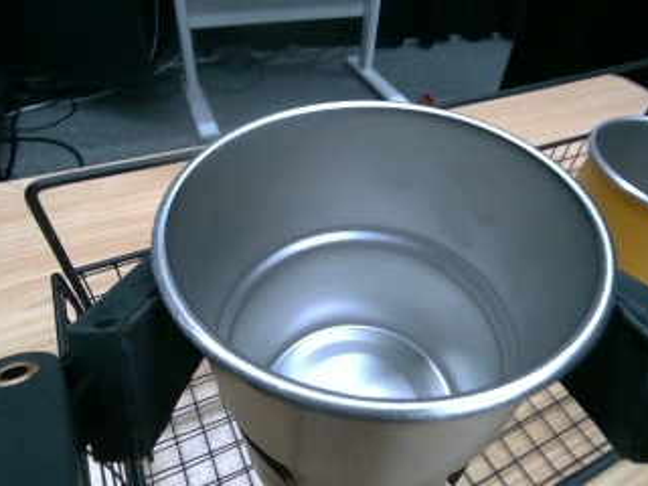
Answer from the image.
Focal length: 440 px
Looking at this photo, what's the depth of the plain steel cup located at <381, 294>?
around 12.2 cm
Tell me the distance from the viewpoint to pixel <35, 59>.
around 148.6 cm
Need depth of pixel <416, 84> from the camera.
around 188.3 cm
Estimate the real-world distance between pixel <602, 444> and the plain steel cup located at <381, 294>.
around 17.7 cm
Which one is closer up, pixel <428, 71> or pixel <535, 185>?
pixel <535, 185>
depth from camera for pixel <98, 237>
around 29.3 cm
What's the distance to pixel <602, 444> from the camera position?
around 21.6 cm
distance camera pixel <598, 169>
around 18.8 cm
